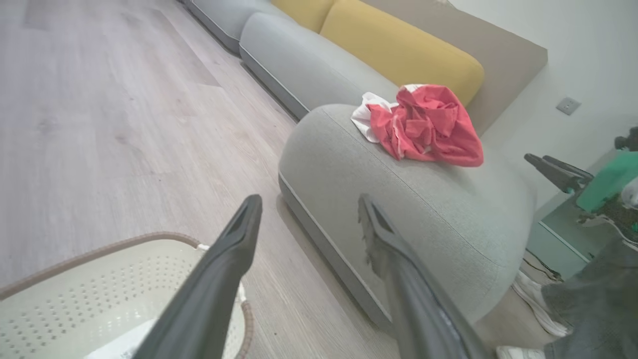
**Report the point-to-point distance between the red garment seen at [424, 132] and the grey seat seen at [459, 210]. No need to be exact.**
approx. 17 cm

**In the real world, how wide is the red garment? No need to be exact.**
approx. 20 cm

**Give me the depth of the grey seat seen at [459, 210]. No need to be exact.**
approx. 45 cm

**Tell me how far into the scene the red garment sits, measured from the camera. No need to be exact.**
approx. 52 cm

